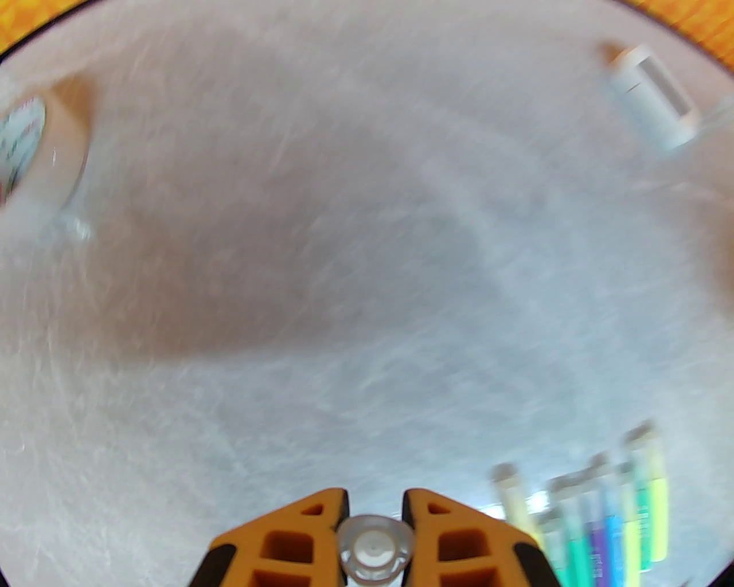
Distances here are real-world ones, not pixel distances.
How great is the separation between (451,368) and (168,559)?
19.8 cm

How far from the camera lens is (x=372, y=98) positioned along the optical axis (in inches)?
7.50

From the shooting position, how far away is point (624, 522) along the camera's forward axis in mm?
178

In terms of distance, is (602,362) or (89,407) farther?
(602,362)

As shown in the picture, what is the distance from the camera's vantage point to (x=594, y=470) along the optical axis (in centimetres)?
19.0

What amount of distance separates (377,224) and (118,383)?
16.0cm

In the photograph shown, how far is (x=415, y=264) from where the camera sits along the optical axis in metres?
0.187

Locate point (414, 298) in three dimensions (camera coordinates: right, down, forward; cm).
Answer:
(2.3, -0.5, 18.5)

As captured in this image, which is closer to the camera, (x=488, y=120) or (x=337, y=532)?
(x=337, y=532)

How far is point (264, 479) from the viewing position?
17.3 centimetres

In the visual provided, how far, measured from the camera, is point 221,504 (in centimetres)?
17.0

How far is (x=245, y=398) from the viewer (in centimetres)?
17.5

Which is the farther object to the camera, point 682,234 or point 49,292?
point 682,234

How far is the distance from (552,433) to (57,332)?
29.0 centimetres

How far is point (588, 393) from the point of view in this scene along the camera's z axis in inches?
7.54

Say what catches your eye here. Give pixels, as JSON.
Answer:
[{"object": "tape roll", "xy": [22, 143]}]

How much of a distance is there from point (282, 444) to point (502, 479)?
0.384 feet

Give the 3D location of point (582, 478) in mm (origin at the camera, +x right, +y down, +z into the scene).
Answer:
(132, 103, 189)
